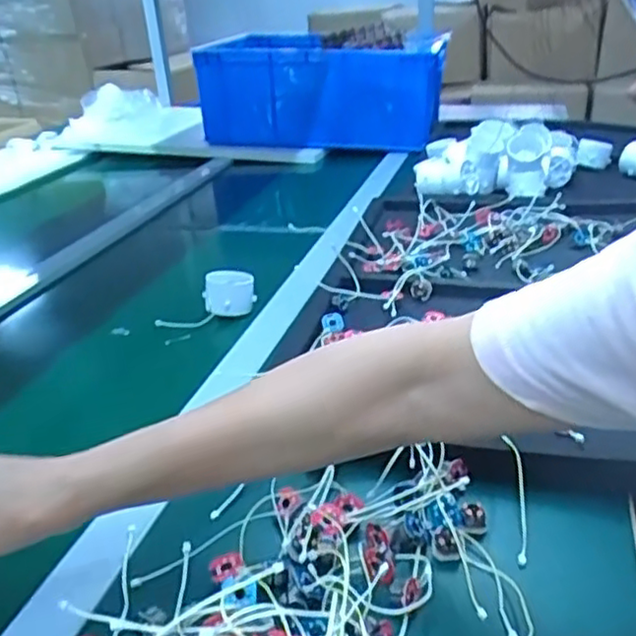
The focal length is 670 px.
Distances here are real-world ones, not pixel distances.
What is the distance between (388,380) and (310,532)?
10.9 cm

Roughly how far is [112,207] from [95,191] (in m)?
0.051

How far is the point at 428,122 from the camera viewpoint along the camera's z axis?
135.0cm

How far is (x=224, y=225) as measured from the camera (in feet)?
3.310

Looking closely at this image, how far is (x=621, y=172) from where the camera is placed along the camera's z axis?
1.069 metres

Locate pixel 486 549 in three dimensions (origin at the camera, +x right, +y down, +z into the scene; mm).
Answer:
(103, 142, 410)

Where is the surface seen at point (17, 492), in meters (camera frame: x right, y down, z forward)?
(-0.150, 0.087, 0.334)

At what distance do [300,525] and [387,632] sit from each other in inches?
3.44

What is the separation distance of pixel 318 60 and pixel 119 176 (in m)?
0.521

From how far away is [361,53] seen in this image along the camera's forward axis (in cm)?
124.5

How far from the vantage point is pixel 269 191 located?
112.6cm

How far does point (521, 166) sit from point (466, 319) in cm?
66.9

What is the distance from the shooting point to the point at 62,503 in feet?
1.104

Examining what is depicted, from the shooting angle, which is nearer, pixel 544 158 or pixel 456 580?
pixel 456 580

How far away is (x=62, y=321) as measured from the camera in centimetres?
78.4

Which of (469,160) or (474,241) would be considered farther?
(469,160)

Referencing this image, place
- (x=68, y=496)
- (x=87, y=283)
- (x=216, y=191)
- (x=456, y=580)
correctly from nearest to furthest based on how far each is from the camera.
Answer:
(x=68, y=496), (x=456, y=580), (x=87, y=283), (x=216, y=191)

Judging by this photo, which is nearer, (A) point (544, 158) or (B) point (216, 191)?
(A) point (544, 158)

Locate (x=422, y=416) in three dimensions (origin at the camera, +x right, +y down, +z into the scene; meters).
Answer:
(0.056, 0.053, 0.357)

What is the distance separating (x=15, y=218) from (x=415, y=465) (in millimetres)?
1158

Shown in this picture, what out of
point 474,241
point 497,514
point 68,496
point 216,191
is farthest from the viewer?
point 216,191

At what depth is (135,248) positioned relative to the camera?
1.028m

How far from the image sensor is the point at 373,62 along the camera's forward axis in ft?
4.141
